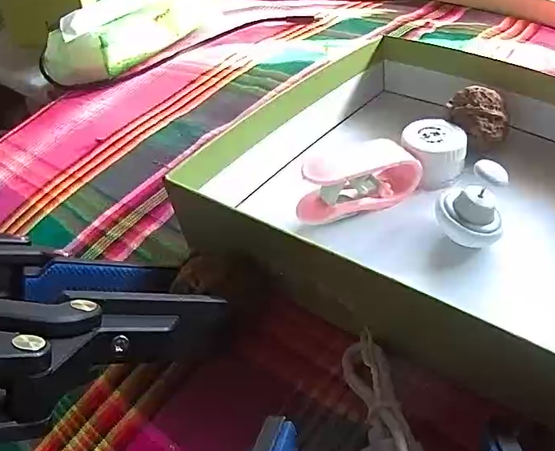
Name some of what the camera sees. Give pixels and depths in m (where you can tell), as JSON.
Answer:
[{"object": "shallow box", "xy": [546, 354], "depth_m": 0.095}, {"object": "rough nut", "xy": [478, 114], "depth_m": 0.193}, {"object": "coiled cable", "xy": [394, 450]}]

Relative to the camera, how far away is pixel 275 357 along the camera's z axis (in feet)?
0.499

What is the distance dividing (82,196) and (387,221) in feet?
0.524

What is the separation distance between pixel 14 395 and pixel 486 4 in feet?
1.385

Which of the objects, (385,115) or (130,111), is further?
(130,111)

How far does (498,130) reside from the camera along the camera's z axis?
19.6cm

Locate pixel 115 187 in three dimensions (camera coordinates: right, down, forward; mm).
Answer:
(-84, -22, 247)

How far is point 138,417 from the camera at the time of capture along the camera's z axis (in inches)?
5.73

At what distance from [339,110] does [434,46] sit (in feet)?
0.190

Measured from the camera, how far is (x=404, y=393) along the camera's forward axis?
0.436 feet

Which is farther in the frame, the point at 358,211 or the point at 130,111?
the point at 130,111

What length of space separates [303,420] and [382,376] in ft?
0.087

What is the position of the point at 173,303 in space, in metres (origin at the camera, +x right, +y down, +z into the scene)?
(-0.029, 0.020, 0.132)

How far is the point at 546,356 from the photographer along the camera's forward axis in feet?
0.314

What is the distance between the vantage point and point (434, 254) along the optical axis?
0.553 ft

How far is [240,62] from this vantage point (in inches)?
13.07

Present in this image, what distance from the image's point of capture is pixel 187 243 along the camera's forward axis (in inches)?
7.45

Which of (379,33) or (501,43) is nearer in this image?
(501,43)
